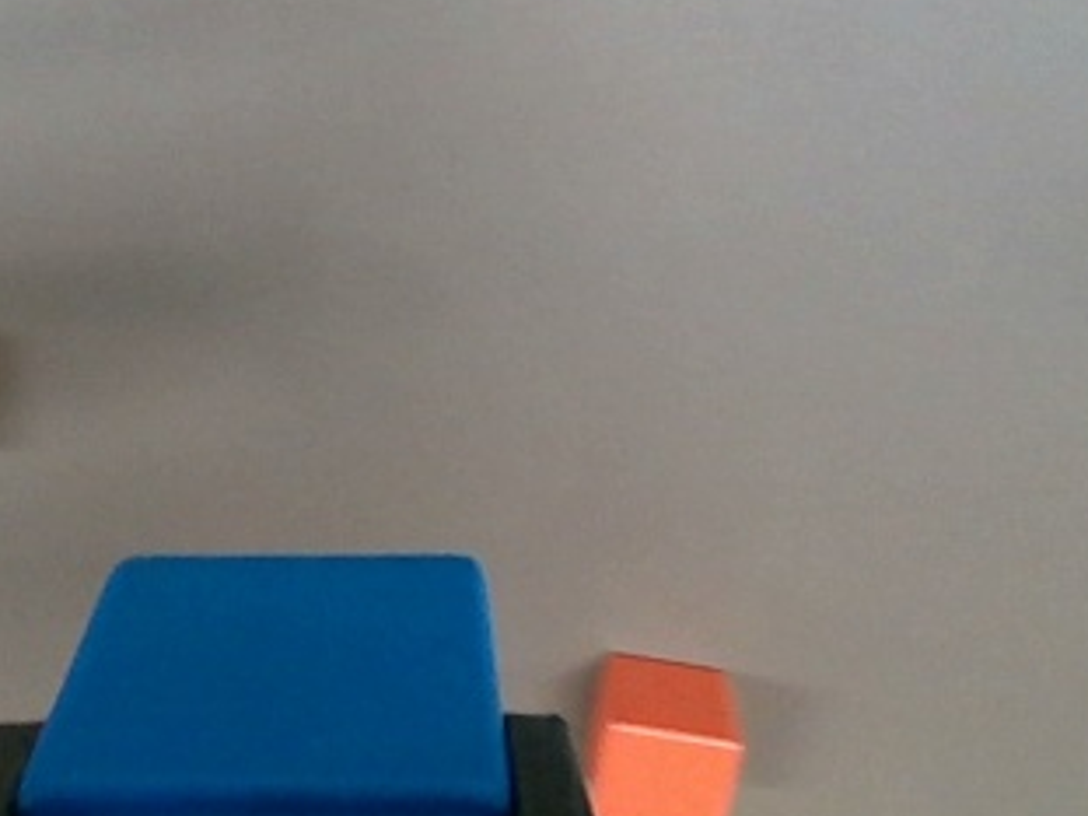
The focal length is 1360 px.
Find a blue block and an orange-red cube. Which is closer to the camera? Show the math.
Blue block: pixel (267, 789), depth ≈ 13.1 cm
Orange-red cube: pixel (662, 719), depth ≈ 52.5 cm
Depths: 13.1 < 52.5
Answer: blue block
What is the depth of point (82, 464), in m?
0.564
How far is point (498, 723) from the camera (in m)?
0.143
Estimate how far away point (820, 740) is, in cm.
56.1
